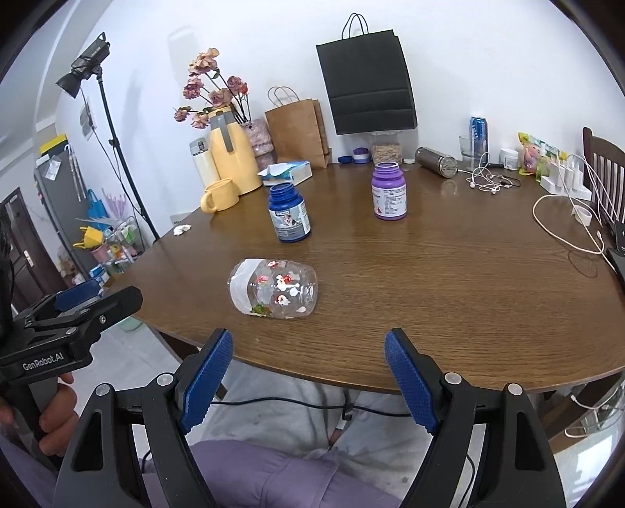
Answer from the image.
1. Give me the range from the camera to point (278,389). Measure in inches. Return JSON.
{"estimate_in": 13.4}
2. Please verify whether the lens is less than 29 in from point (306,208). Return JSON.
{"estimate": true}
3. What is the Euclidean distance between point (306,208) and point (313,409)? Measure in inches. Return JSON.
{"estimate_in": 16.3}
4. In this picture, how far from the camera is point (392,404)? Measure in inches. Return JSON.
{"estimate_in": 11.8}
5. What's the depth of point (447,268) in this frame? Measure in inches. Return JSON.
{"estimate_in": 11.4}
